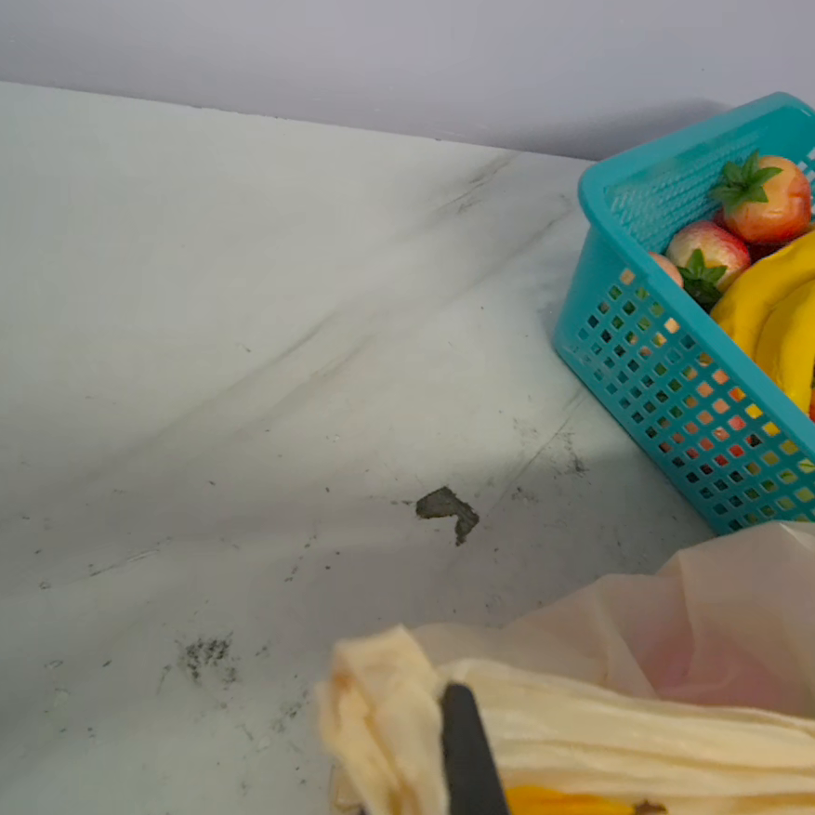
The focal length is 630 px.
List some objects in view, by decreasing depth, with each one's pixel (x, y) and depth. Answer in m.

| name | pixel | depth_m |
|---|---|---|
| red fruit | [708, 257] | 0.448 |
| red fruit | [764, 199] | 0.443 |

